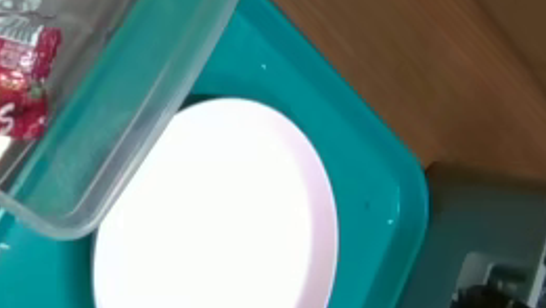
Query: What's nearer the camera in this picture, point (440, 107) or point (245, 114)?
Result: point (245, 114)
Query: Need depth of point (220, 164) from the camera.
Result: 43.1 centimetres
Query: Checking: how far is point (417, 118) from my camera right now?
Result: 58.1 centimetres
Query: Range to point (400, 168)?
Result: 55.1 centimetres
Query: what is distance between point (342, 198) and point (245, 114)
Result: 12.1 centimetres
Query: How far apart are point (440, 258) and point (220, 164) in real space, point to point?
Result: 20.4 centimetres
